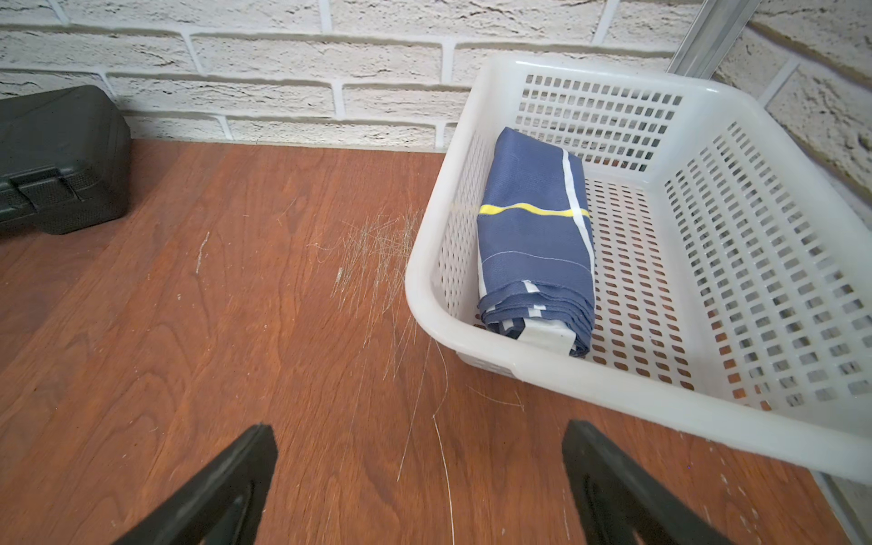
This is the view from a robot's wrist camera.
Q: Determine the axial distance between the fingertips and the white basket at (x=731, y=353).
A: About 12.2 centimetres.
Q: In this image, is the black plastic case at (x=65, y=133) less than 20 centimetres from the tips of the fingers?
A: No.
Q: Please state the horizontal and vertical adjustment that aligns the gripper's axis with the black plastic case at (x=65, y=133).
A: Left 35.9 centimetres, then up 6.6 centimetres.
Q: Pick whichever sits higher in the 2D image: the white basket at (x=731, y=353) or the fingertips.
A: The white basket at (x=731, y=353).
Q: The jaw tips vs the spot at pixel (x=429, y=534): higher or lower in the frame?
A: Higher.
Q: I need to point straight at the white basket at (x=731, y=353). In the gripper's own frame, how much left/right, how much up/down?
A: Right 23.3 centimetres, then down 7.0 centimetres.
